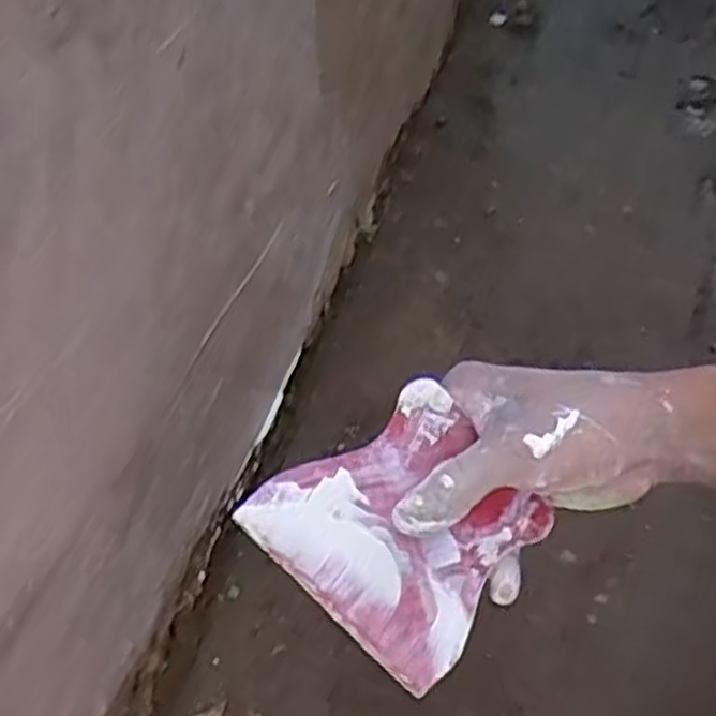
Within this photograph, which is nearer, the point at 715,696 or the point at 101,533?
the point at 101,533

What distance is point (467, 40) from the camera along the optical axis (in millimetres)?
1246

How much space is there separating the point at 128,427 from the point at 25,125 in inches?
7.23

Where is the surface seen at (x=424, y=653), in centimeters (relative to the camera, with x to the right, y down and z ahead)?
(3.2, 14.0, 41.0)

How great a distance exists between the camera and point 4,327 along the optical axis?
28.9 centimetres

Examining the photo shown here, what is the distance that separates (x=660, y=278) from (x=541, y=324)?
0.148 m

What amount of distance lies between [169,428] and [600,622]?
38.1 centimetres

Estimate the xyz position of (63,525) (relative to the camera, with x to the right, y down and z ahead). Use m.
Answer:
(-0.129, 0.074, 0.379)

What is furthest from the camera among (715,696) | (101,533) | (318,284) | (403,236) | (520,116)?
(520,116)

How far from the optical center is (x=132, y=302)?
39.8 centimetres

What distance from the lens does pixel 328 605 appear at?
0.404 meters

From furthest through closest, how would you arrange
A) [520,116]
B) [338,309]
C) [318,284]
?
[520,116]
[338,309]
[318,284]

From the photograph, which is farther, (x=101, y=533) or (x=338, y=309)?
(x=338, y=309)

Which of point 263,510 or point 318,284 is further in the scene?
point 318,284

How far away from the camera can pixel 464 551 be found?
1.341 feet

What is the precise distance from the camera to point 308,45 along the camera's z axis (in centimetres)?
57.4

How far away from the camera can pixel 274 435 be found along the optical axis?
2.391 feet

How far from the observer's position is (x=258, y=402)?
0.654 m

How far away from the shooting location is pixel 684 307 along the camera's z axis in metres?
1.013

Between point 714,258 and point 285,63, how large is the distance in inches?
25.13

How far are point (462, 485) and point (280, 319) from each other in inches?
12.73

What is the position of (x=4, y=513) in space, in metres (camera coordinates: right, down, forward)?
(-0.129, 0.057, 0.317)

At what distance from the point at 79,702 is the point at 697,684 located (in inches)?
17.23
